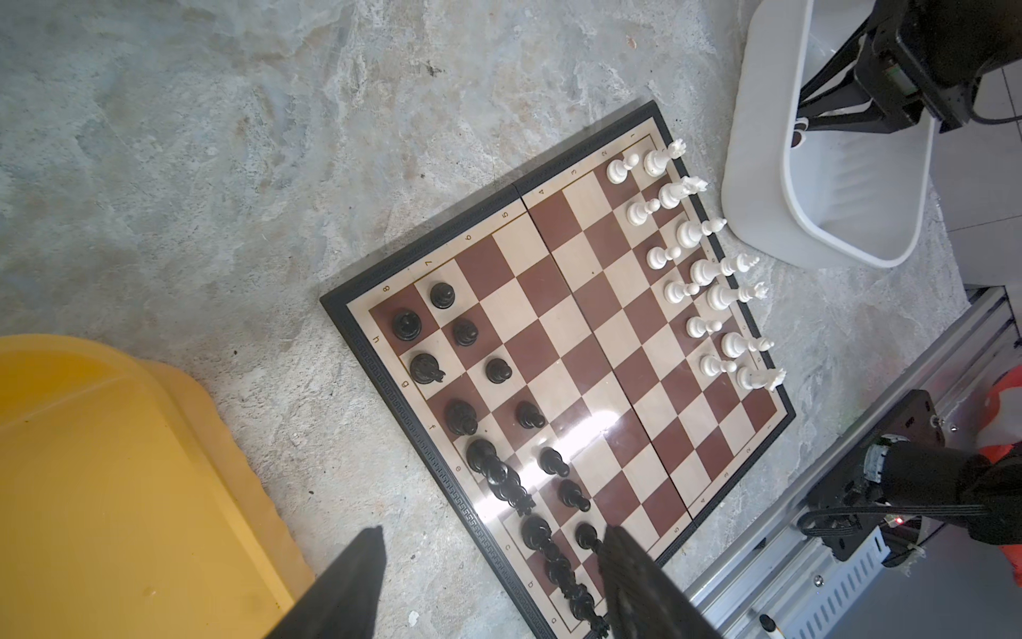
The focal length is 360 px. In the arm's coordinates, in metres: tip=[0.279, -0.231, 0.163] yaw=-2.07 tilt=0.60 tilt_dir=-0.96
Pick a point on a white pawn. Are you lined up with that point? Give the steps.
White pawn: at (619, 167)
Where the gripper would land, going straight down: (423, 442)
Offset right in the picture ~ 0.140 m
Offset up in the picture ~ 0.182 m
Picture right, in the arm's axes = (cos(yaw), sin(yaw)) = (cos(-2.07), sin(-2.07)) = (-0.479, -0.878)
Picture up, in the arm's axes = (-sin(yaw), cos(yaw)) = (0.878, -0.479)
Move = offset right * picture right + offset up * picture up = 0.140 * (-0.479, -0.878) + 0.182 * (0.878, -0.479) = (0.093, -0.210) m
New position = tip + move = (0.279, -0.231) + (0.093, -0.210) = (0.372, -0.441) m
Length of the move = sqrt(0.093**2 + (-0.210)**2) = 0.230 m
Lined up (within 0.02 m)? 0.230 >= 0.02, so no
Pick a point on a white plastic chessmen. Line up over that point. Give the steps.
White plastic chessmen: at (654, 163)
Where the gripper would land, going straight down: (423, 442)
Offset right in the picture ~ 0.171 m
Offset up in the picture ~ 0.190 m
Picture right, in the arm's axes = (cos(yaw), sin(yaw)) = (cos(-2.07), sin(-2.07)) = (-0.479, -0.878)
Picture up, in the arm's axes = (-sin(yaw), cos(yaw)) = (0.878, -0.479)
Move = offset right * picture right + offset up * picture up = 0.171 * (-0.479, -0.878) + 0.190 * (0.878, -0.479) = (0.085, -0.241) m
New position = tip + move = (0.279, -0.231) + (0.085, -0.241) = (0.364, -0.472) m
Length of the move = sqrt(0.085**2 + (-0.241)**2) = 0.256 m
Lined up before moving (within 0.02 m)? 0.256 >= 0.02, so no
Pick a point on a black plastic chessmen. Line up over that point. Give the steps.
Black plastic chessmen: at (406, 320)
Where the gripper would land, going straight down: (423, 442)
Offset right in the picture ~ -0.012 m
Offset up in the picture ~ 0.071 m
Picture right, in the arm's axes = (cos(yaw), sin(yaw)) = (cos(-2.07), sin(-2.07)) = (-0.479, -0.878)
Picture up, in the arm's axes = (-sin(yaw), cos(yaw)) = (0.878, -0.479)
Move = offset right * picture right + offset up * picture up = -0.012 * (-0.479, -0.878) + 0.071 * (0.878, -0.479) = (0.068, -0.023) m
New position = tip + move = (0.279, -0.231) + (0.068, -0.023) = (0.347, -0.254) m
Length of the move = sqrt(0.068**2 + (-0.023)**2) = 0.072 m
Lined up before moving (within 0.02 m)? 0.072 >= 0.02, so no
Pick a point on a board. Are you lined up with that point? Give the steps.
Board: at (658, 435)
Where the gripper would land, going straight down: (423, 442)
Offset right in the picture ~ 0.181 m
Offset up in the picture ~ -0.006 m
Picture right, in the arm's axes = (cos(yaw), sin(yaw)) = (cos(-2.07), sin(-2.07)) = (-0.479, -0.878)
Picture up, in the arm's axes = (-sin(yaw), cos(yaw)) = (0.878, -0.479)
Move = offset right * picture right + offset up * picture up = 0.181 * (-0.479, -0.878) + (-0.006) * (0.878, -0.479) = (-0.092, -0.156) m
New position = tip + move = (0.279, -0.231) + (-0.092, -0.156) = (0.187, -0.387) m
Length of the move = sqrt((-0.092)**2 + (-0.156)**2) = 0.181 m
Lined up (within 0.02 m)? 0.181 >= 0.02, so no
